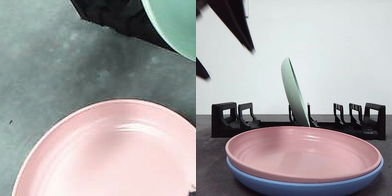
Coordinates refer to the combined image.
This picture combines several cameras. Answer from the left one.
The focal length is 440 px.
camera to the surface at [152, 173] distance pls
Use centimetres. Approx. 41.6 centimetres
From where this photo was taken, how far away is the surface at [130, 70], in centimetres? Approx. 50.6 centimetres
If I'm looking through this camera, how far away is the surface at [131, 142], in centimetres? Approx. 44.2 centimetres
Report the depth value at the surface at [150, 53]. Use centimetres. Approx. 50.9 centimetres
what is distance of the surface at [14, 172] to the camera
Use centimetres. Approx. 49.4 centimetres
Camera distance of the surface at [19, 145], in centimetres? Approx. 51.2 centimetres
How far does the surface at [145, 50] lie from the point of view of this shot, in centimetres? Approx. 51.3 centimetres
